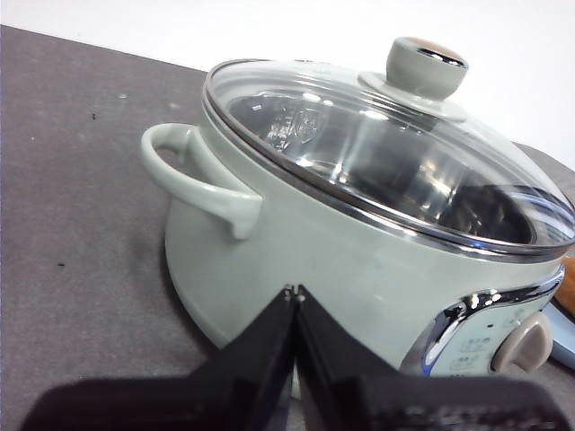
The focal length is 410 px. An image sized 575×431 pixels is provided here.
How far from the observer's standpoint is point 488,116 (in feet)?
2.87

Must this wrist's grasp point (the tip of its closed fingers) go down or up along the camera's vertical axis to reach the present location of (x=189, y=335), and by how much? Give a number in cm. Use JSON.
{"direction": "down", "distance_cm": 4.8}

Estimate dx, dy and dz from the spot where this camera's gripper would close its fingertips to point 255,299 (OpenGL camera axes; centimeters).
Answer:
(-2.0, -1.6, -7.4)

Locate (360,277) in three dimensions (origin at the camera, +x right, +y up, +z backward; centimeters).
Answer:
(3.0, -2.7, -18.3)

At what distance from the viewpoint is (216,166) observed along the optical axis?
0.20 m

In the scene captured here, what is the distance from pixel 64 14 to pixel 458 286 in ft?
2.25

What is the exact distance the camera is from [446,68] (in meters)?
0.24

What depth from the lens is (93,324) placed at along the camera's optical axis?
0.24 m

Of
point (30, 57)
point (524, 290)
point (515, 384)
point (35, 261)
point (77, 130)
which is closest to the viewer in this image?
point (515, 384)

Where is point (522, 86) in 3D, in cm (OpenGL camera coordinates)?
(47.1, 26.8, -84.7)

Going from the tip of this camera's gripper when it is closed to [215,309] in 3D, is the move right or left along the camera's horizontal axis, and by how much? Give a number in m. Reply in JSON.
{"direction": "left", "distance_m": 0.044}

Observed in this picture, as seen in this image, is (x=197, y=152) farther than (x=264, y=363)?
Yes

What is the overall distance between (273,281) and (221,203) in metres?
0.05

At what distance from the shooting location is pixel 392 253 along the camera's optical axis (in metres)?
0.18

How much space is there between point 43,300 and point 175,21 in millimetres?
551

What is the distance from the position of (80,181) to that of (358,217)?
270mm

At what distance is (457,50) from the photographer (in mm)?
787

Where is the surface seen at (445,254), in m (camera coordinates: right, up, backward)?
(0.066, -0.017, -0.178)

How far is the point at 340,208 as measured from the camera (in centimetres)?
17.6

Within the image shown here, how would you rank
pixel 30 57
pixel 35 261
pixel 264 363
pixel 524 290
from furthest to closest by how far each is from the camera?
pixel 30 57 → pixel 35 261 → pixel 524 290 → pixel 264 363

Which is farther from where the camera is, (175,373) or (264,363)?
(175,373)

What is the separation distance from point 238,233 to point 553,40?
887 mm

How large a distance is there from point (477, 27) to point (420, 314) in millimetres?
761

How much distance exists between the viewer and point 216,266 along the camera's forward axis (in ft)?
0.72

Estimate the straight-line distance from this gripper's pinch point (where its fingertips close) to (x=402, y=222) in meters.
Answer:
0.07

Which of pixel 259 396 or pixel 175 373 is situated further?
pixel 175 373

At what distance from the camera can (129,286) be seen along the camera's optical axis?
0.27m
